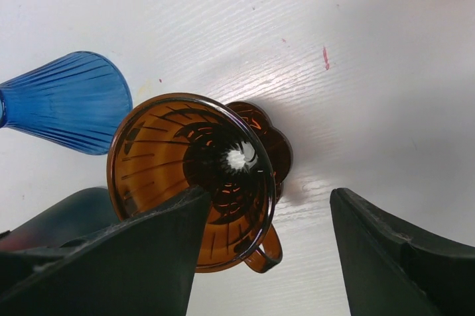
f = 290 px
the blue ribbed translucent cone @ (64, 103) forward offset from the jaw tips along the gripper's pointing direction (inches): 3.6
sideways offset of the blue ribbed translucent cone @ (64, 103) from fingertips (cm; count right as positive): -16.1
